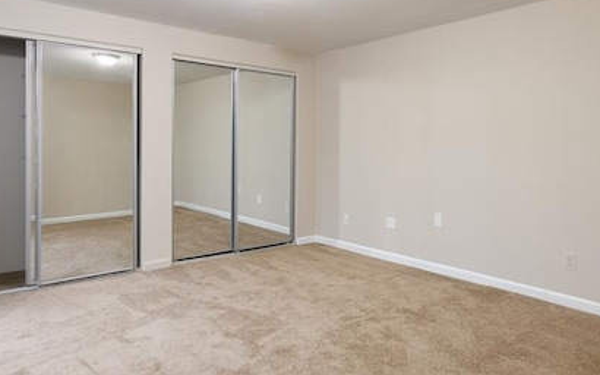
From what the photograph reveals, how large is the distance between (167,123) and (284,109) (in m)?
1.62

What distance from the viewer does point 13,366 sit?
2.58m

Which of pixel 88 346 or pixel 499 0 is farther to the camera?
pixel 499 0

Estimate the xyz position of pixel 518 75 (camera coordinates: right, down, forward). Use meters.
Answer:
(1.89, -0.97, 3.78)

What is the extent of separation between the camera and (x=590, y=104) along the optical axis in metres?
3.35

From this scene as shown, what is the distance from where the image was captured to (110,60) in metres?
4.31

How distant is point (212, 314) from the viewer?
337 cm

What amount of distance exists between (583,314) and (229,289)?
2839 mm

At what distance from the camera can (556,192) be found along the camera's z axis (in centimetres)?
358

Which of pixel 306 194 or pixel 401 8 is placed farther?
pixel 306 194

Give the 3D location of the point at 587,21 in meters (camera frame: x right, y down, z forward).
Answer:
(2.20, -1.27, 3.33)

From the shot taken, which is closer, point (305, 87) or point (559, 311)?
point (559, 311)

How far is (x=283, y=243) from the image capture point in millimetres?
5706

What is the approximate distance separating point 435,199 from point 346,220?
1.35 metres

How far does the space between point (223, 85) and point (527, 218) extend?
3.46m

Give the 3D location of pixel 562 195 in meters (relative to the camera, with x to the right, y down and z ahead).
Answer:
(2.12, 0.06, 3.54)

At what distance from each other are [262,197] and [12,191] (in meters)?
2.61

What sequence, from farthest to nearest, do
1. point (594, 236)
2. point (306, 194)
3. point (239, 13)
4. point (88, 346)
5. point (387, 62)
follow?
point (306, 194)
point (387, 62)
point (239, 13)
point (594, 236)
point (88, 346)

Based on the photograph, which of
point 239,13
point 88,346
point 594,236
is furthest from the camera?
point 239,13

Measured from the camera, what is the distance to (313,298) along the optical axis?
372 cm

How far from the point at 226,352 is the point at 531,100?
312 centimetres

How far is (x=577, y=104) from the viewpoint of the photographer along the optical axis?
3424 mm

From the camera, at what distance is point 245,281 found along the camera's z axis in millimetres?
4170
